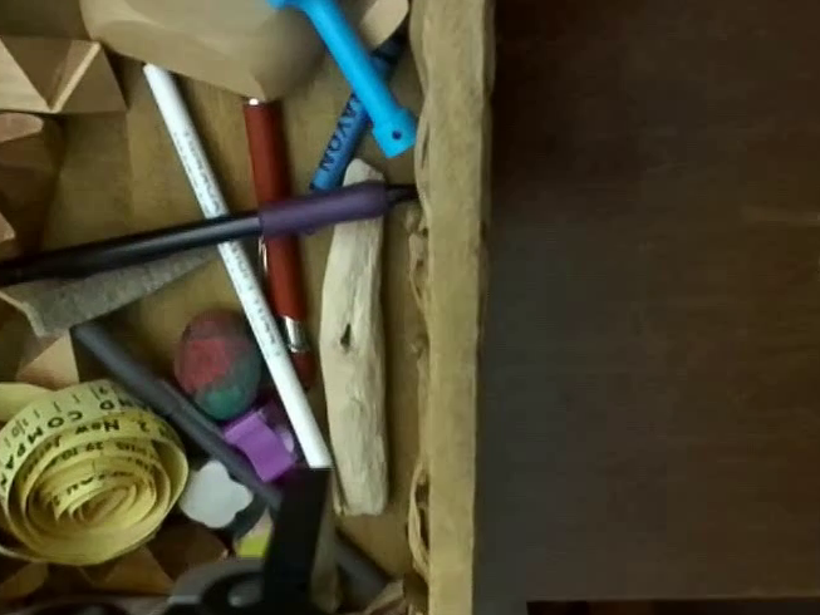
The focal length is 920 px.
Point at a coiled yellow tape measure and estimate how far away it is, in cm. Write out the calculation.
Position in the image: (84, 454)
Edges: (49, 391), (54, 562)
Size in pixels = √((54 - 49)² + (562 - 391)²) = 171 px
Physical size ≈ 5.5 cm
Depth = focal length × physical size / size in pixels = 920 × 5.5 / 171 = 29.6 cm
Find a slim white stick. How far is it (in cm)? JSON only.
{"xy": [162, 84], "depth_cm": 26.9}
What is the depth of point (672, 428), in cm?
31.7
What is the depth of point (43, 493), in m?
0.293
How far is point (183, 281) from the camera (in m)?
0.301
